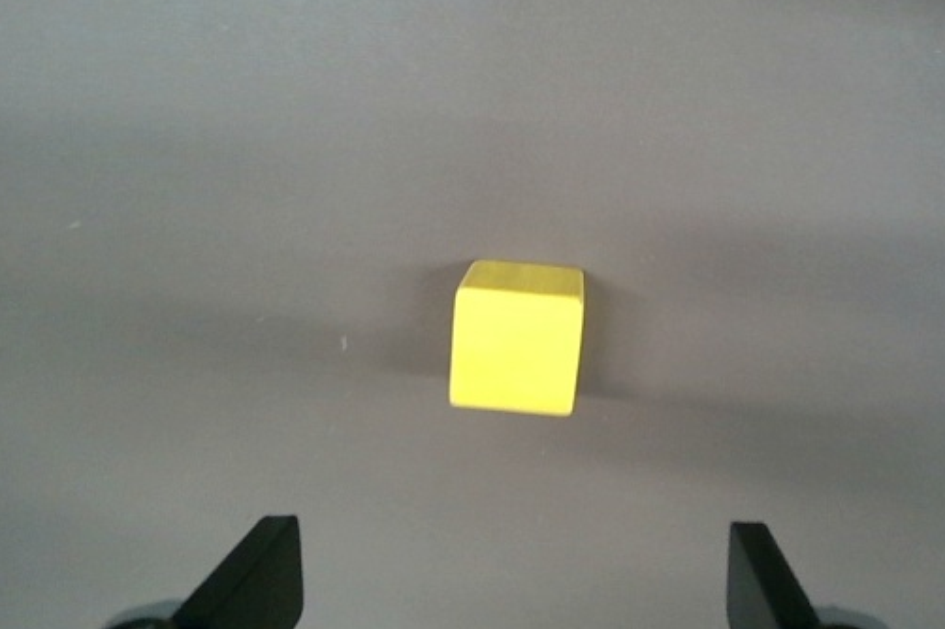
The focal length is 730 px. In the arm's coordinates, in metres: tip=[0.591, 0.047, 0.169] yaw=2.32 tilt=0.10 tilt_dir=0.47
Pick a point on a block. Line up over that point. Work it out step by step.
Block: pixel (514, 336)
Spot straight below the gripper: (547, 357)
Error right in the picture: about -0.013 m
Error up in the picture: about 0.009 m
Picture right, in the arm's axes = (cos(yaw), sin(yaw)) = (cos(2.32), sin(2.32)) = (-0.681, 0.732)
Picture up, in the arm's axes = (-sin(yaw), cos(yaw)) = (-0.732, -0.681)
Move = error right * picture right + error up * picture up = -0.013 * (-0.681, 0.732) + 0.009 * (-0.732, -0.681) = (0.002, -0.016) m
New position = tip + move = (0.591, 0.047) + (0.002, -0.016) = (0.593, 0.031) m
Distance to move = sqrt(0.002^2 + (-0.016)^2) = 0.016 m
Already lined up (within 0.02 m)? 0.016 < 0.02, so yes
